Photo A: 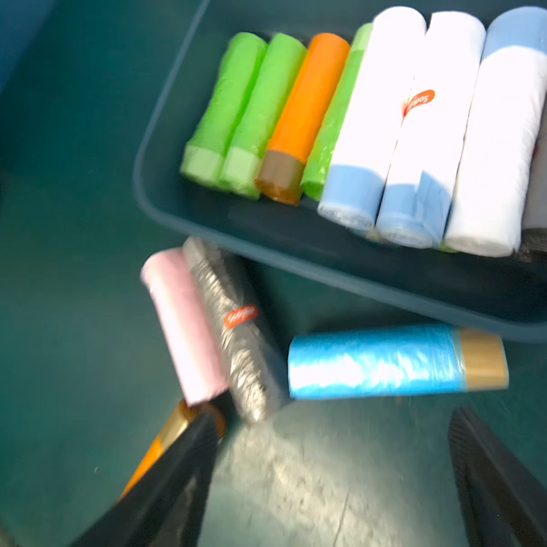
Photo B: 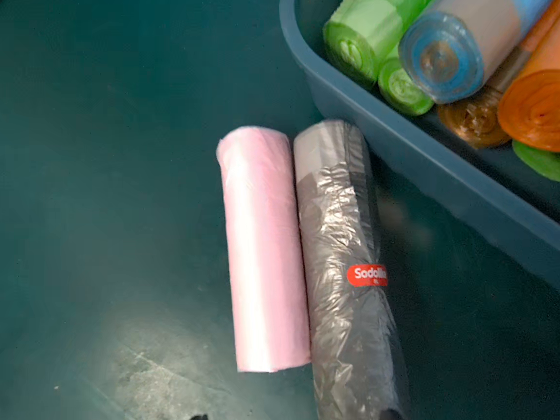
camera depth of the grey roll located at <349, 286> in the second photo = 6 inches
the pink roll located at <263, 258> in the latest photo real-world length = 5 inches
